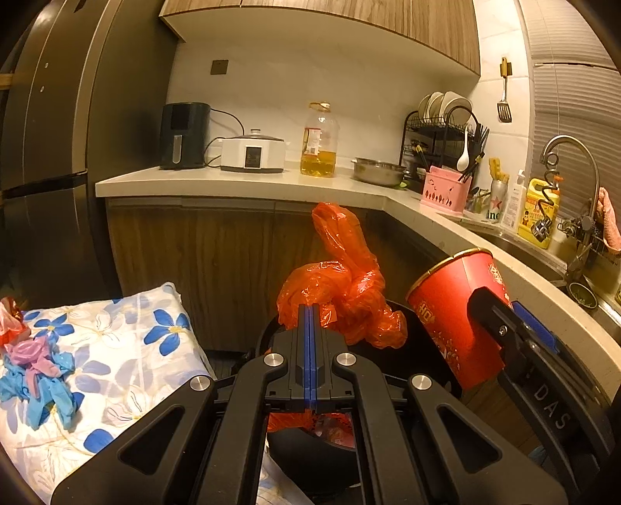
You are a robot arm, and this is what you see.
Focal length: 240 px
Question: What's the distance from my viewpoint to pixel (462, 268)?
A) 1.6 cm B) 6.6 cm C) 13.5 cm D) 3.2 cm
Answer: C)

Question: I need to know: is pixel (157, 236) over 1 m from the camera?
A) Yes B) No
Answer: B)

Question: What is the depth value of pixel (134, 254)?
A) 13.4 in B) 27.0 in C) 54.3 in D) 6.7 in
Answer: B)

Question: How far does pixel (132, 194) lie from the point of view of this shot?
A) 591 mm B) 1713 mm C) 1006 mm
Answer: A)

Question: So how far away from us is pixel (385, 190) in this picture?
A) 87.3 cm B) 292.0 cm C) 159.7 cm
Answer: A)

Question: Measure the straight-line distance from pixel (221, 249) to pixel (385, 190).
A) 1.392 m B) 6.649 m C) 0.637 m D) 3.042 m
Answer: C)

